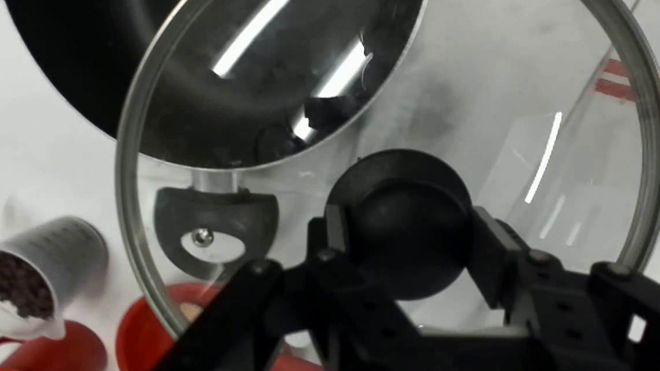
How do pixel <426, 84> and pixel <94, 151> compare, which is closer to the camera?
pixel <426, 84>

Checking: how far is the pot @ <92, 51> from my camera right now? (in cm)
30.1 cm

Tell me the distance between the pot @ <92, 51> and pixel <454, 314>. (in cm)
36.7 cm

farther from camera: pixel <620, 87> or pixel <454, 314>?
pixel <454, 314>

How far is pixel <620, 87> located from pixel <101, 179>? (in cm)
43.5 cm

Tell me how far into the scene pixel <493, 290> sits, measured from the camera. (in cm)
13.9 cm

